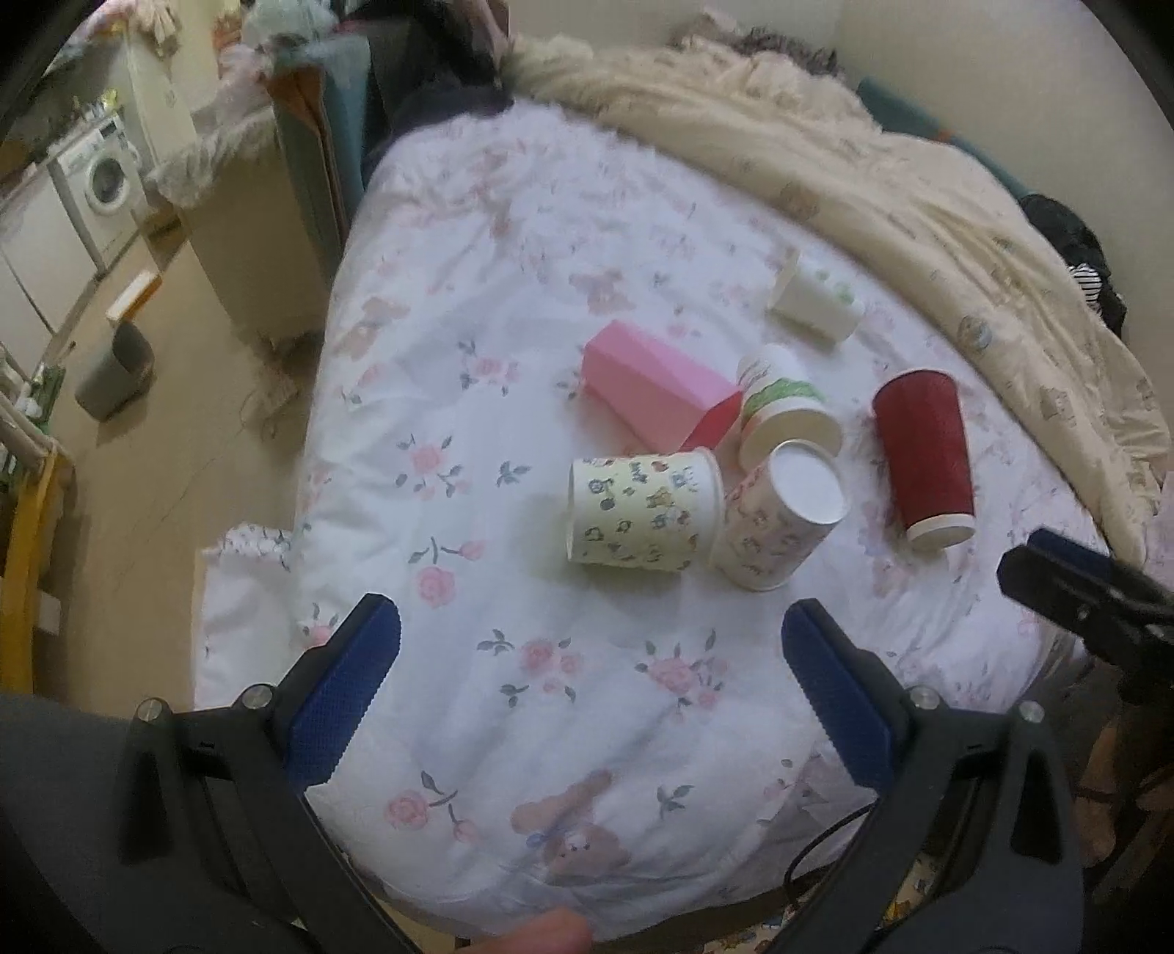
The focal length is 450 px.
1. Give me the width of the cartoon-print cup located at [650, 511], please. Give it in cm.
7.2 cm or so.
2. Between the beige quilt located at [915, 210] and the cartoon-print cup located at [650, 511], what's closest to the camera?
The cartoon-print cup.
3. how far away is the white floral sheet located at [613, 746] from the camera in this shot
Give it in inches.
Looks like 7.6 in.
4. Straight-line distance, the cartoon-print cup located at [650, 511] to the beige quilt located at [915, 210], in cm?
roughly 70.6 cm
